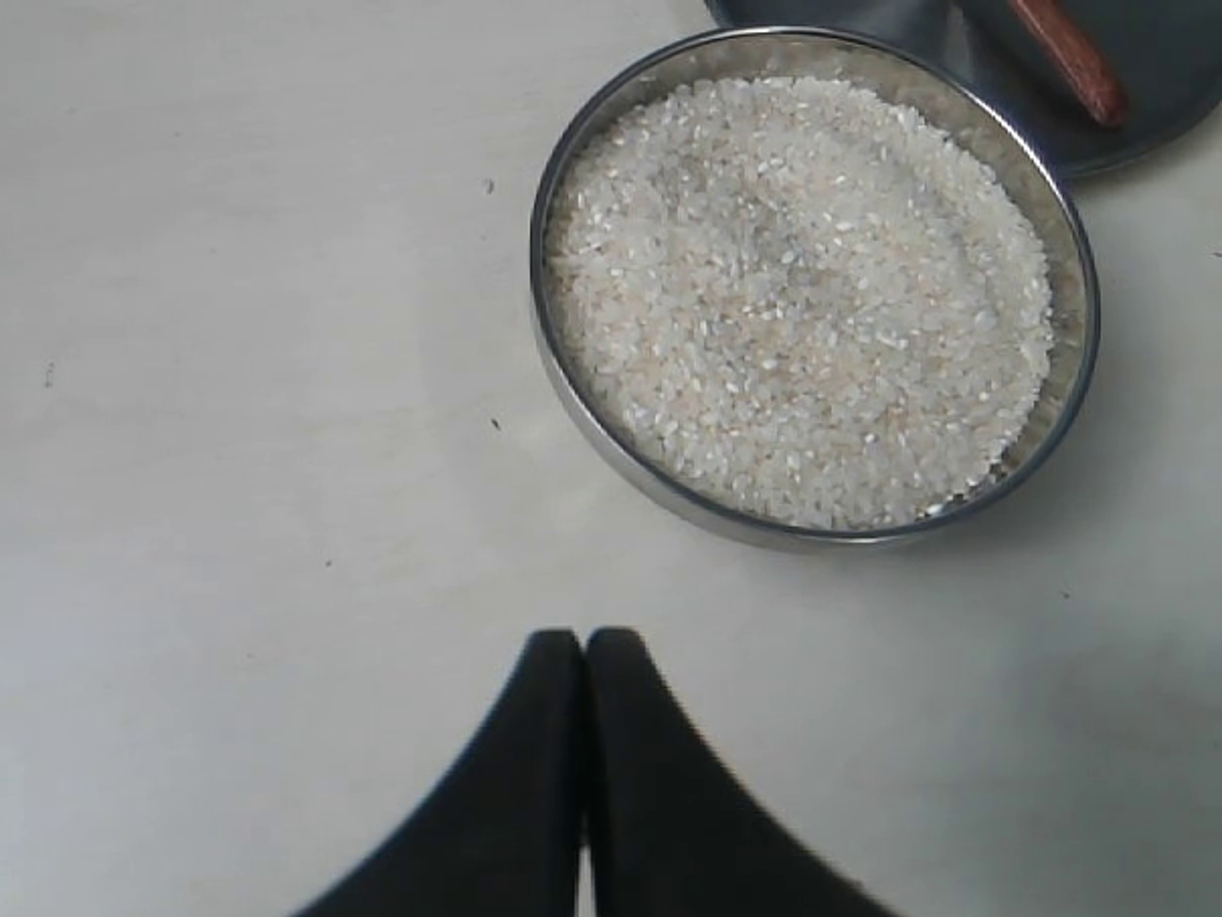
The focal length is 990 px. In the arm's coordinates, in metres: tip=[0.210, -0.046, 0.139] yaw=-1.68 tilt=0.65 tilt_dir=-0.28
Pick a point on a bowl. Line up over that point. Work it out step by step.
Bowl: at (559, 355)
Going straight down, the gripper lands at: (502, 719)
Error right in the image: about 0.007 m
Error up in the image: about 0.078 m
Image right, in the arm's axes = (cos(yaw), sin(yaw)) = (cos(-1.68), sin(-1.68)) = (-0.109, -0.994)
Image up, in the arm's axes = (-sin(yaw), cos(yaw)) = (0.994, -0.109)
Move = error right * image right + error up * image up = 0.007 * (-0.109, -0.994) + 0.078 * (0.994, -0.109) = (0.077, -0.015) m
Goal = tip + move = (0.210, -0.046) + (0.077, -0.015) = (0.287, -0.061) m
Distance to move = sqrt(0.077^2 + (-0.015)^2) = 0.078 m
Lined up before the move (within 0.02 m)? 0.078 >= 0.02, so no
